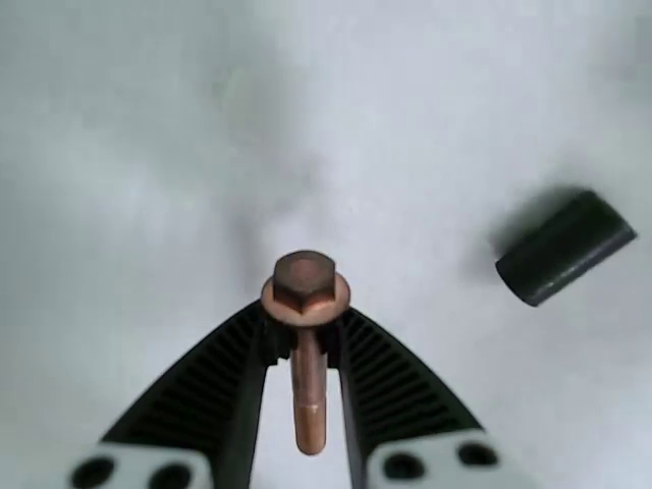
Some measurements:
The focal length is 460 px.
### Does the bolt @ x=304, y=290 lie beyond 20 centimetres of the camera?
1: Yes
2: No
2

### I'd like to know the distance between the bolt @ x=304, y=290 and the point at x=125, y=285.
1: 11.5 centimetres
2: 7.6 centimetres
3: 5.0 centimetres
2

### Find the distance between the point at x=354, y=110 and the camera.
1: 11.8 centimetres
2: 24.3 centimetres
1

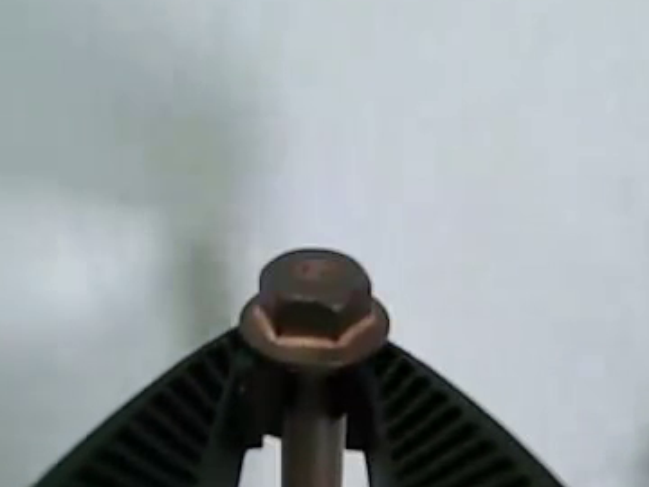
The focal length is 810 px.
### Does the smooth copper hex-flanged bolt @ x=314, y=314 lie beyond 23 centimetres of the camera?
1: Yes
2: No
2

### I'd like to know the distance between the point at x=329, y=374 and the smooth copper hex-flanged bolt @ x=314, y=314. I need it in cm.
0.9 centimetres

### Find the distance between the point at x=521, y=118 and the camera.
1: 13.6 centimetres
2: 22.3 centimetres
1

